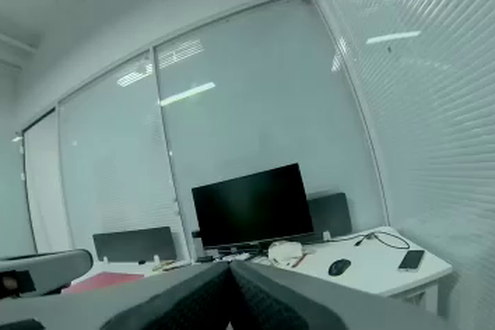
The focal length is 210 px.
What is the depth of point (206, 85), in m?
1.42
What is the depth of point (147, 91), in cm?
156.1
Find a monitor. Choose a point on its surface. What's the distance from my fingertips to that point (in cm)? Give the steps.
Where the fingertips would meet: at (216, 255), depth: about 10.7 cm
Monitor: at (250, 207), depth: about 108.6 cm
Ahead = object depth - fingertip depth = 108.6 - 10.7 = 97.9 cm
Right of the fingertips: about 12.2 cm
Down from the fingertips: about 21.6 cm
Total distance = sqrt(ahead^2 + right^2 + down^2) = sqrt(97.9^2 + 12.2^2 + 21.6^2) = 101.0 cm
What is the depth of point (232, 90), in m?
1.36
